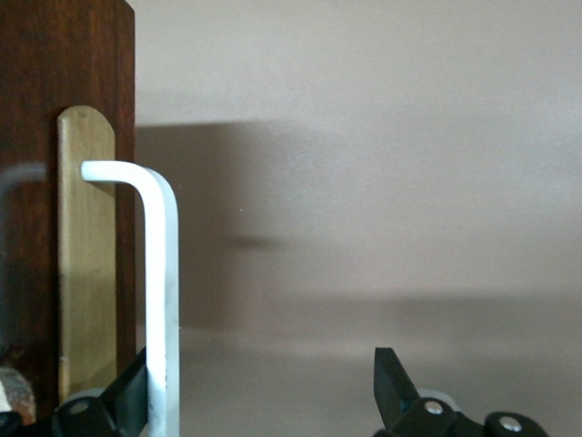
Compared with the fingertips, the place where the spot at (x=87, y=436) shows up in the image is lower.
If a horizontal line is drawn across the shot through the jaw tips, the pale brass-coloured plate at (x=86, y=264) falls above it.
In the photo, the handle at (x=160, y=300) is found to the left of the gripper.
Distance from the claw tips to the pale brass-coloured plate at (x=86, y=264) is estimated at 89 millimeters.
